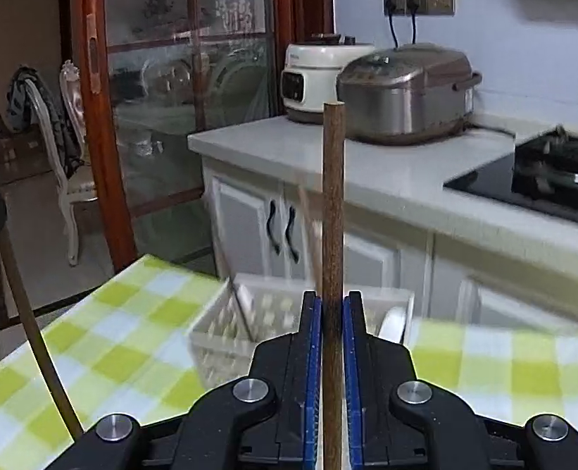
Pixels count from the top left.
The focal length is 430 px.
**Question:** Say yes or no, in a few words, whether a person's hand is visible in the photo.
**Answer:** No, no hand is visible.

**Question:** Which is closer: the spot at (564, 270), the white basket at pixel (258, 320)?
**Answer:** the white basket at pixel (258, 320)

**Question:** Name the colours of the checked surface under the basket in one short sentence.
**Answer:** The checked surface is yellow-green and white.

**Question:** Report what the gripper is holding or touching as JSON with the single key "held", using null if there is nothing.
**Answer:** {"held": "brown wooden stick"}

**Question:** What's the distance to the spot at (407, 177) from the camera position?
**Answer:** ~29.0 inches

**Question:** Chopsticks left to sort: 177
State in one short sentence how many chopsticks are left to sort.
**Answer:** There are 177 chopsticks left to sort.

